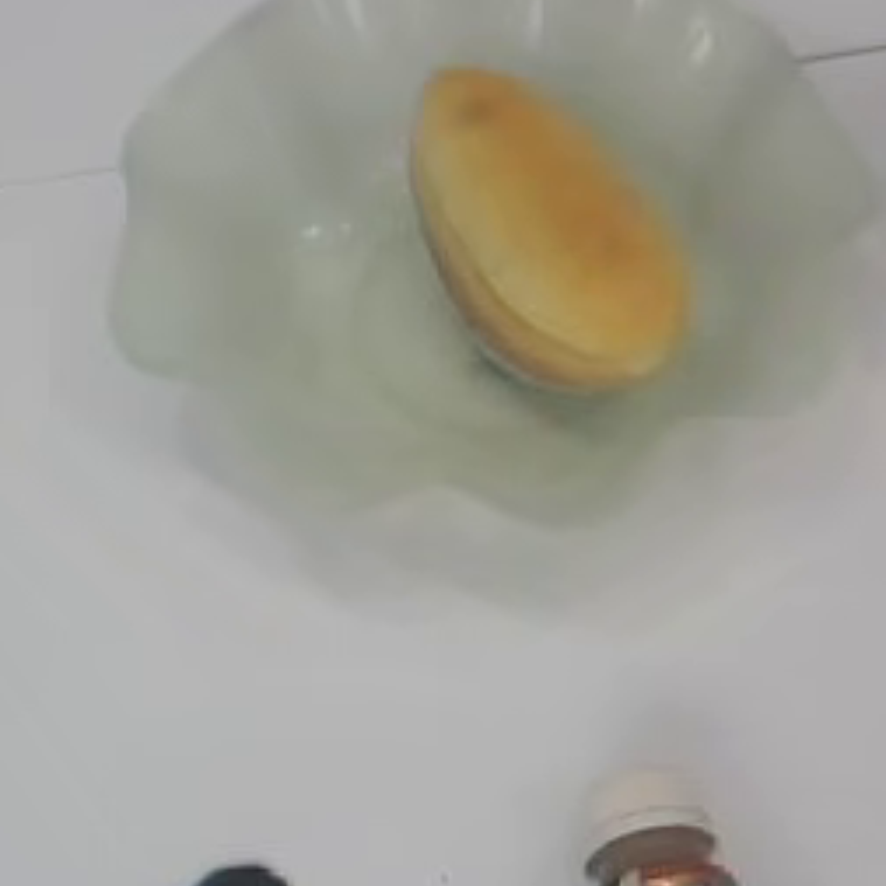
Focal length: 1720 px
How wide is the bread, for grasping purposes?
~2.3 inches
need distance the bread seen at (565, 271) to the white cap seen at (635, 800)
~5.8 inches
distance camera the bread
~18.6 inches
